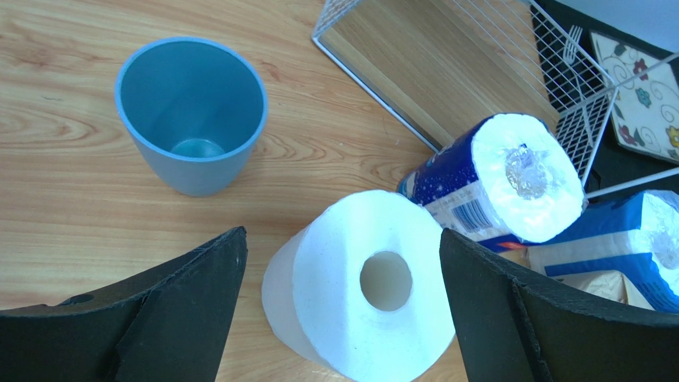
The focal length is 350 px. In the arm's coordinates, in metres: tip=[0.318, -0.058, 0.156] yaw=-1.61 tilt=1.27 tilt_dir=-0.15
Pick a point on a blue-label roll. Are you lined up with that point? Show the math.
Blue-label roll: pixel (494, 179)
Where the gripper would land if it went straight down: (312, 257)
Offset right in the image: about 0.125 m
Offset up in the image: about 0.062 m
Image right, in the arm's axes = (cos(yaw), sin(yaw)) = (cos(-1.61), sin(-1.61)) = (-0.039, -0.999)
Image up, in the arm's axes = (-sin(yaw), cos(yaw)) = (0.999, -0.039)
Move = offset right * image right + offset up * image up = 0.125 * (-0.039, -0.999) + 0.062 * (0.999, -0.039) = (0.057, -0.127) m
Goal = tip + move = (0.318, -0.058) + (0.057, -0.127) = (0.375, -0.185) m
Length of the move = sqrt(0.057^2 + (-0.127)^2) = 0.139 m
Lined up (within 0.02 m)? 0.139 >= 0.02, so no
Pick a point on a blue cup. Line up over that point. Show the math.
Blue cup: pixel (191, 119)
Where the gripper would land if it went straight down: (312, 257)
Offset right in the image: about -0.082 m
Offset up in the image: about 0.112 m
Image right, in the arm's axes = (cos(yaw), sin(yaw)) = (cos(-1.61), sin(-1.61)) = (-0.039, -0.999)
Image up, in the arm's axes = (-sin(yaw), cos(yaw)) = (0.999, -0.039)
Move = offset right * image right + offset up * image up = -0.082 * (-0.039, -0.999) + 0.112 * (0.999, -0.039) = (0.115, 0.078) m
Goal = tip + move = (0.318, -0.058) + (0.115, 0.078) = (0.433, 0.020) m
Length of the move = sqrt(0.115^2 + 0.078^2) = 0.139 m
Lined up before moving (within 0.02 m)? 0.139 >= 0.02, so no
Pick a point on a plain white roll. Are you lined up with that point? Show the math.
Plain white roll: pixel (375, 286)
Where the gripper would land if it went straight down: (312, 257)
Offset right in the image: about 0.053 m
Offset up in the image: about -0.009 m
Image right, in the arm's axes = (cos(yaw), sin(yaw)) = (cos(-1.61), sin(-1.61)) = (-0.039, -0.999)
Image up, in the arm's axes = (-sin(yaw), cos(yaw)) = (0.999, -0.039)
Move = offset right * image right + offset up * image up = 0.053 * (-0.039, -0.999) + (-0.009) * (0.999, -0.039) = (-0.011, -0.053) m
Goal = tip + move = (0.318, -0.058) + (-0.011, -0.053) = (0.307, -0.111) m
Length of the move = sqrt((-0.011)^2 + (-0.053)^2) = 0.054 m
Lined up (within 0.02 m)? 0.054 >= 0.02, so no
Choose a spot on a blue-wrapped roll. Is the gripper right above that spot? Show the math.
Blue-wrapped roll: pixel (629, 231)
Where the gripper would land if it went straight down: (312, 257)
Offset right in the image: about 0.275 m
Offset up in the image: about 0.044 m
Image right, in the arm's axes = (cos(yaw), sin(yaw)) = (cos(-1.61), sin(-1.61)) = (-0.039, -0.999)
Image up, in the arm's axes = (-sin(yaw), cos(yaw)) = (0.999, -0.039)
Move = offset right * image right + offset up * image up = 0.275 * (-0.039, -0.999) + 0.044 * (0.999, -0.039) = (0.033, -0.276) m
Goal = tip + move = (0.318, -0.058) + (0.033, -0.276) = (0.351, -0.334) m
Length of the move = sqrt(0.033^2 + (-0.276)^2) = 0.278 m
Lined up (within 0.02 m)? 0.278 >= 0.02, so no
